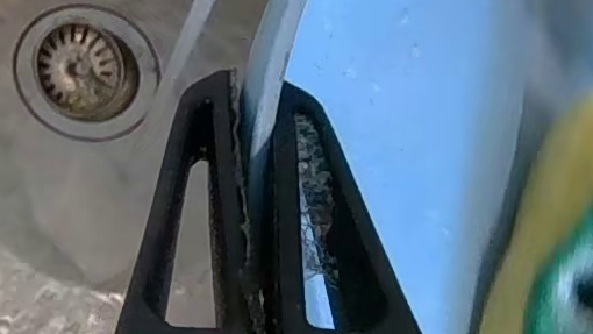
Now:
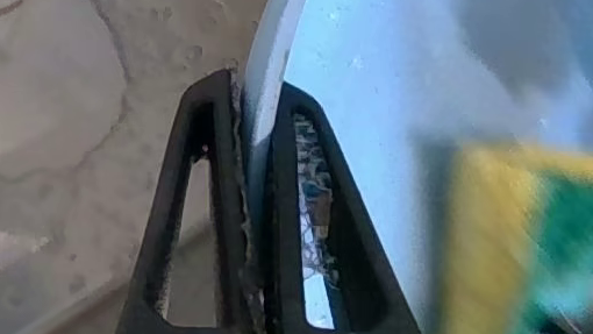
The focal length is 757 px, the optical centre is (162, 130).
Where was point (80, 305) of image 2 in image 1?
out of view
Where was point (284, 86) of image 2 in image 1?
on the gripper
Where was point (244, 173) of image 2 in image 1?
on the gripper
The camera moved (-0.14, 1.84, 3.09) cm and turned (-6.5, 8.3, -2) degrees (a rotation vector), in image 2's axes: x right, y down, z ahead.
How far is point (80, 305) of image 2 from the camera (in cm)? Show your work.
In image 1: out of view, so can't triangulate
Estimated depth ~ 50.9 cm
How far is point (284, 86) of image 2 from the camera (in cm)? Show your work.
In image 1: it moves with the camera, so can't triangulate
Estimated depth ~ 12.0 cm
